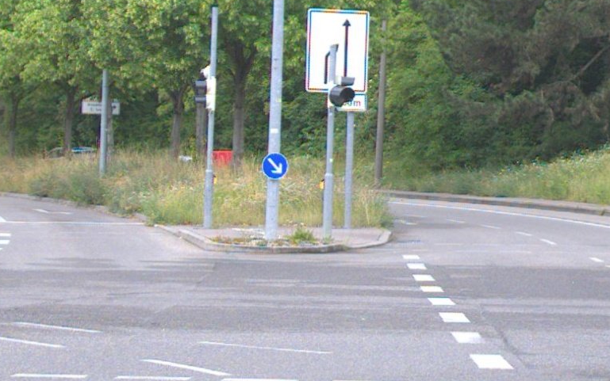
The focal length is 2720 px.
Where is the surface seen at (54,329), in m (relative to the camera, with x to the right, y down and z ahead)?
(-2.15, 1.19, 23.45)

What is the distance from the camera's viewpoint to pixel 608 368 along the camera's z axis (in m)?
19.5

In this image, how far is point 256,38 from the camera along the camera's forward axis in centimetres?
6364

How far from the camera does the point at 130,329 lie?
2355 centimetres

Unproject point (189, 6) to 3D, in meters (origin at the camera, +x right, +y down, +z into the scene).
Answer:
(-2.55, -4.06, 60.49)

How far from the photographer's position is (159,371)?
61.4ft

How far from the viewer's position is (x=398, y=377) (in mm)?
18505

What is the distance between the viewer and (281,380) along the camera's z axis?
18066 mm

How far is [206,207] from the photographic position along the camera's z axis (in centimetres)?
5473

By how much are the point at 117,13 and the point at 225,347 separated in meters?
50.3

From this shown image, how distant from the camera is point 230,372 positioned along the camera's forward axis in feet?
61.7

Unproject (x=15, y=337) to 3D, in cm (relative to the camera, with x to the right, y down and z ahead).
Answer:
(-235, 120, 2222)

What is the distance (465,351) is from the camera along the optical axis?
21181 millimetres
